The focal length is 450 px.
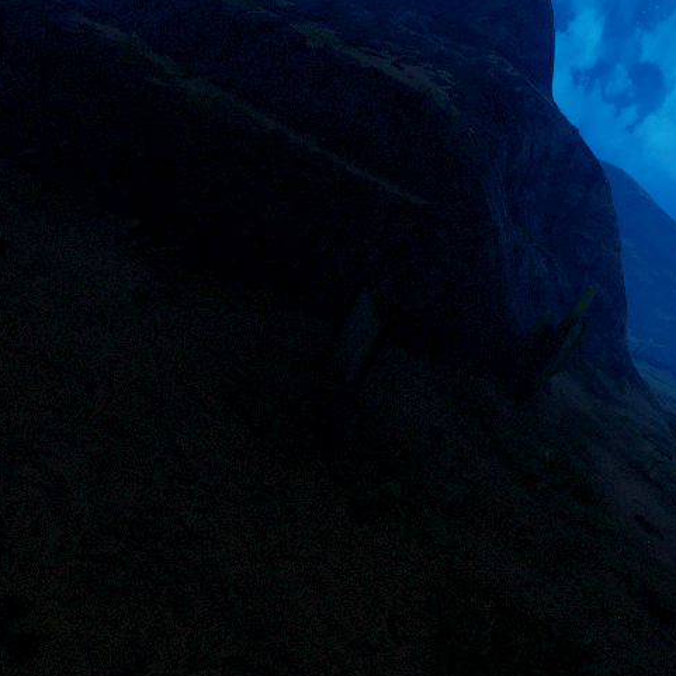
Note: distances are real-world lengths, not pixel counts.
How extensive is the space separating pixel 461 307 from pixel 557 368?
382 centimetres

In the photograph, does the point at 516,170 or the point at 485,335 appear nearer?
the point at 485,335

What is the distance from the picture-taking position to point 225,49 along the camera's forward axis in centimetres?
1691

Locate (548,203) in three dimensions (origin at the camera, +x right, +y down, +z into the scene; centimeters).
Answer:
(1345, -846, 2799)

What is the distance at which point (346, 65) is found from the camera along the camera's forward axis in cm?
1544

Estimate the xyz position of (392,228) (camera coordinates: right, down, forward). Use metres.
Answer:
(1.65, -3.09, 13.03)

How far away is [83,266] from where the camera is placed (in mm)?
8463

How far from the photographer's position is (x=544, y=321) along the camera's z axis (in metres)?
13.7

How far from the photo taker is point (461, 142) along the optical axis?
1615 cm

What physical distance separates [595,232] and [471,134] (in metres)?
15.9

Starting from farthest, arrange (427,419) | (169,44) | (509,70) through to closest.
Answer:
(509,70) → (169,44) → (427,419)

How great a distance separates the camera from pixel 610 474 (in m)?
11.6

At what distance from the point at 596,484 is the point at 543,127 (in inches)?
880

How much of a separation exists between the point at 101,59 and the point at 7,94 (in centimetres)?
239

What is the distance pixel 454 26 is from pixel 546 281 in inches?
693

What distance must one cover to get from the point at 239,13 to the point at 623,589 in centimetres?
2167

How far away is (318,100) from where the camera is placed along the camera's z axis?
48.6ft

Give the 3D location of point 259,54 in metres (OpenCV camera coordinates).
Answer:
(-2.45, -9.23, 15.79)

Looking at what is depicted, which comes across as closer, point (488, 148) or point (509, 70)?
point (488, 148)

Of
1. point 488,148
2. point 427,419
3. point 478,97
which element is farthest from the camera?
point 478,97

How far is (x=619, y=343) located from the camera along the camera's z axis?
28.0 metres

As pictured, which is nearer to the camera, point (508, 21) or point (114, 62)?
point (114, 62)

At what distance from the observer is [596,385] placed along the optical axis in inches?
857
